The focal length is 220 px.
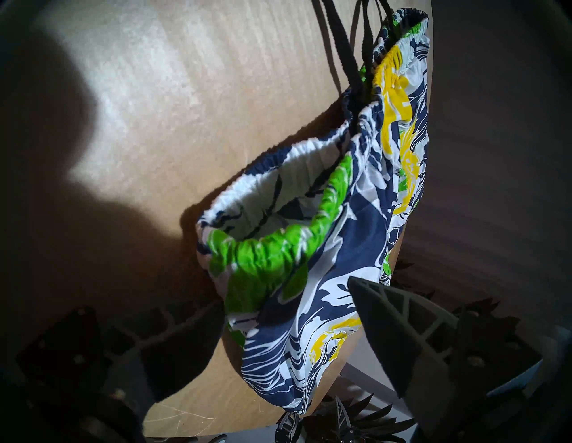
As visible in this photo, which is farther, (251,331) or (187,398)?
(187,398)

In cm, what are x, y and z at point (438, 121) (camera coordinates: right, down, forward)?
(65.3, -41.5, 81.5)

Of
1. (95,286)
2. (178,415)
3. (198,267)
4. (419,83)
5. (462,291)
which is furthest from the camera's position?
(462,291)

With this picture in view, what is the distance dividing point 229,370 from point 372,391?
1373 mm

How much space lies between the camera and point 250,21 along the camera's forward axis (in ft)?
0.229

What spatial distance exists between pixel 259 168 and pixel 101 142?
5.8 cm

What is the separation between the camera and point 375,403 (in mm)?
1098

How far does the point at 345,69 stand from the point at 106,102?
0.419ft

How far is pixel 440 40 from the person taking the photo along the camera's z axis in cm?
59.8

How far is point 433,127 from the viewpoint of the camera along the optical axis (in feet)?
2.772

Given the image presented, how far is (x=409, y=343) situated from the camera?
0.065 m

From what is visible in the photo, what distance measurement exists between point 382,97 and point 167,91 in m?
0.136

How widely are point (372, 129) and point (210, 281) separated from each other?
0.125m

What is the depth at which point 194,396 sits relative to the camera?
12.1 cm

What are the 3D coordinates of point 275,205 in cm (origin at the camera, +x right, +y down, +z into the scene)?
(-0.3, -0.7, 10.6)

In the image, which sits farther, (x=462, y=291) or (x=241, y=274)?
(x=462, y=291)

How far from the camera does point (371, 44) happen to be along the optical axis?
13.6 centimetres

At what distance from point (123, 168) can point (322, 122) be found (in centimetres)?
10.6

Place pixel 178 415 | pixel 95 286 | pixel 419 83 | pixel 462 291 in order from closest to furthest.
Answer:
pixel 95 286, pixel 178 415, pixel 419 83, pixel 462 291

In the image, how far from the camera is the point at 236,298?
8.4 cm

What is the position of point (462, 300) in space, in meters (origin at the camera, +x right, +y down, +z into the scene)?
(1.203, 0.540, 1.274)

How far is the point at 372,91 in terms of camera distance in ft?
0.433
